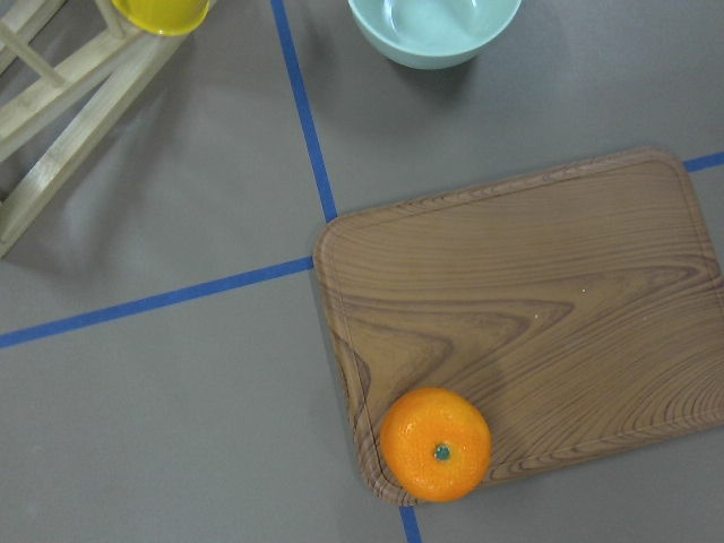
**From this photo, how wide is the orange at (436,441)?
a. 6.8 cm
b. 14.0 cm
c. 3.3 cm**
a

